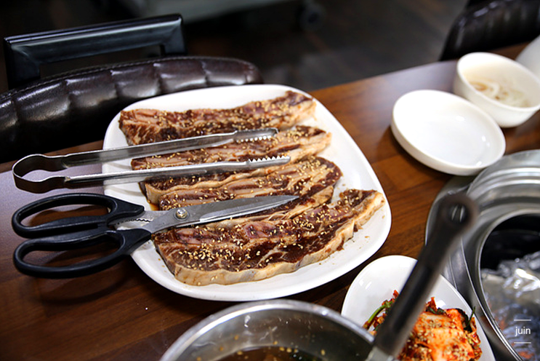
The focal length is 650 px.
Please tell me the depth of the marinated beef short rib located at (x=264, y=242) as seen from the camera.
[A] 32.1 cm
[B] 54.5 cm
B
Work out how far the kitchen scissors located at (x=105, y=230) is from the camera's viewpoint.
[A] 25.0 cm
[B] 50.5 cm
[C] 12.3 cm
B
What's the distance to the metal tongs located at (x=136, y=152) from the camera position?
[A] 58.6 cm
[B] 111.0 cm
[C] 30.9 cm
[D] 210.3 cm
A
